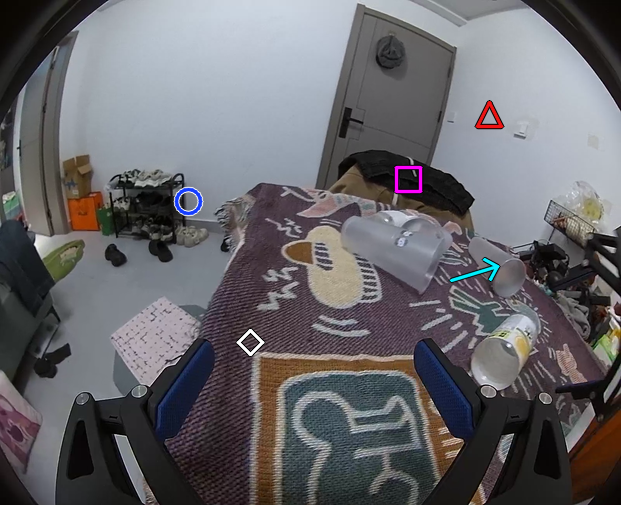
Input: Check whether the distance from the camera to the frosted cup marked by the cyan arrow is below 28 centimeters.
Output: no
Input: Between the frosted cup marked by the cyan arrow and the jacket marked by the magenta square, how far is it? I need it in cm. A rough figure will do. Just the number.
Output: 49
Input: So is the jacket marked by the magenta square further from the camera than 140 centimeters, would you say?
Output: no
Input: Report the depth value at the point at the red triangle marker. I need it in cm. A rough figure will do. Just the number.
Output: 96
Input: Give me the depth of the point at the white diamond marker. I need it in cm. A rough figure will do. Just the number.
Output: 20
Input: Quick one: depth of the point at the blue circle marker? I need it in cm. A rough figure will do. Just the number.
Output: 169
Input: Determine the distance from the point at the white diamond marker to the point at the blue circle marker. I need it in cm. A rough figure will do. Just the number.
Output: 187
